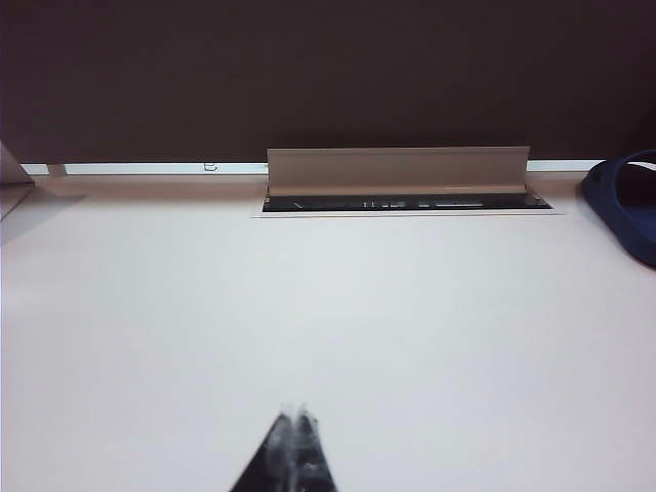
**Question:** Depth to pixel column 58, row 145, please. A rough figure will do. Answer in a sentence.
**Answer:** Looking through the camera, pixel column 58, row 145 is about 66cm away.

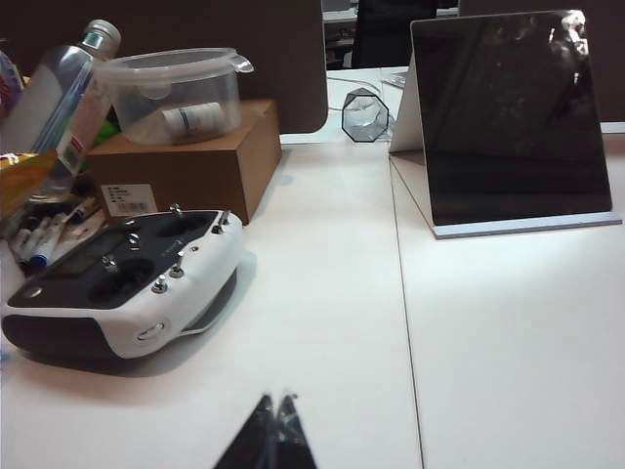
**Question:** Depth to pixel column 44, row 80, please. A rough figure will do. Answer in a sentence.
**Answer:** Looking through the camera, pixel column 44, row 80 is about 50cm away.

